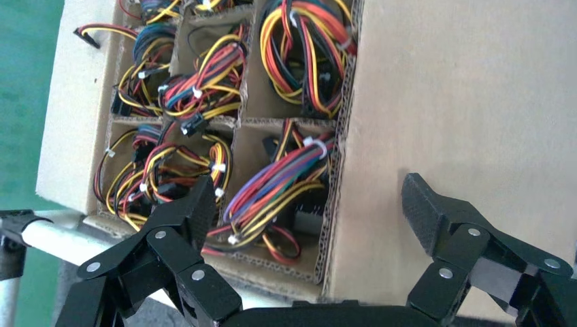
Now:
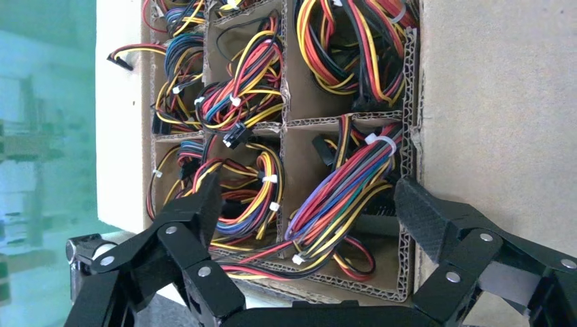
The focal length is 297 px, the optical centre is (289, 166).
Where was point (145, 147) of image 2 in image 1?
[101, 125]
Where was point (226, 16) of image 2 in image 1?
[200, 15]
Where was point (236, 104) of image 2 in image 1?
[197, 96]
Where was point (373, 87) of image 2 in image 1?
[312, 98]
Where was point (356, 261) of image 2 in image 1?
[284, 247]
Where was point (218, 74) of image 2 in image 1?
[185, 67]
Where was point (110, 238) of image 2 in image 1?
[45, 215]
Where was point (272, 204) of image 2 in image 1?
[217, 190]
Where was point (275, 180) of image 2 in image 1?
[223, 169]
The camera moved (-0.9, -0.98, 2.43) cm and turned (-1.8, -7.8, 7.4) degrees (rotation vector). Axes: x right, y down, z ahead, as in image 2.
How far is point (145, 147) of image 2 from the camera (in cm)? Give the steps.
In image 1: (101, 125)
Lens distortion: small
Without the rotation = (101, 125) rotated by (1.8, 7.8, -7.4) degrees = (149, 139)
Shift in y = 139 - 147 = -8 px, too small to triangulate
Depth by eye ≈ 28.7 cm
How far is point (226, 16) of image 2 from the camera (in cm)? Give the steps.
In image 1: (200, 15)
Lens distortion: small
Without the rotation = (200, 15) rotated by (1.8, 7.8, -7.4) degrees = (223, 19)
Shift in x = 223 - 226 = -3 px, too small to triangulate
Depth by eye ≈ 23.1 cm
